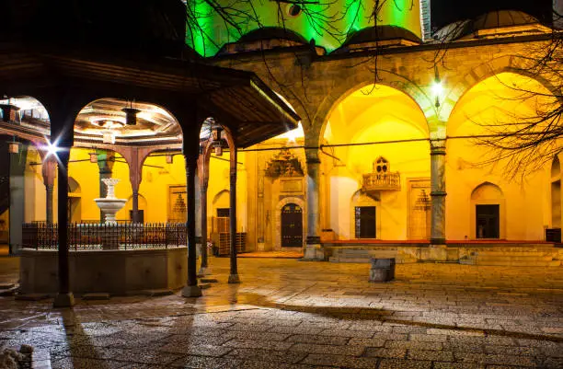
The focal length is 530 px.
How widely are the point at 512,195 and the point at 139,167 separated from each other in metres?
14.8

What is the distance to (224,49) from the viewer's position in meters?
23.2

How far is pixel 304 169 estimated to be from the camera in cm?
2339

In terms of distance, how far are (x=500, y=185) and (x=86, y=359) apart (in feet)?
64.6

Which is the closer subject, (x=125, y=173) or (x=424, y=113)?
(x=424, y=113)

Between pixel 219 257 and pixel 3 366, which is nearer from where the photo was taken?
pixel 3 366

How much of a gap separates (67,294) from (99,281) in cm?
111

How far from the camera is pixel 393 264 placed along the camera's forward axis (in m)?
11.9

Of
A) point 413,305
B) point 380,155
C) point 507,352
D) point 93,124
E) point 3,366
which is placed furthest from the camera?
point 380,155

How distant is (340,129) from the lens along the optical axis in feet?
76.8

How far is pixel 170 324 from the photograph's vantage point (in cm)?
654

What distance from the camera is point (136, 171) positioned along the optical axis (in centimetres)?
1495

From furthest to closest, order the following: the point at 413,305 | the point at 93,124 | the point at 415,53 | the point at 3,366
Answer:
the point at 415,53 → the point at 93,124 → the point at 413,305 → the point at 3,366

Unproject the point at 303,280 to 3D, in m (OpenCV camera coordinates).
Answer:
(0.50, 2.21, 12.20)

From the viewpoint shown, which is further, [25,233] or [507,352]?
[25,233]

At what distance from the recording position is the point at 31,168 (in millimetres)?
22594

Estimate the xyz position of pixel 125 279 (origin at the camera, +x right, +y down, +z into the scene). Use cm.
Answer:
(-267, 162, 907)

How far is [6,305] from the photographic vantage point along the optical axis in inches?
321

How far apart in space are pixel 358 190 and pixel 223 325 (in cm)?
1732

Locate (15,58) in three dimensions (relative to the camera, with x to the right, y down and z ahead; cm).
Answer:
(-352, -167, 699)

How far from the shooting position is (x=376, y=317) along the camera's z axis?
7.00 meters

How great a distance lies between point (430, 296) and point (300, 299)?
87.6 inches

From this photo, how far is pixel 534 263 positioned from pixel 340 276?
6.94 m
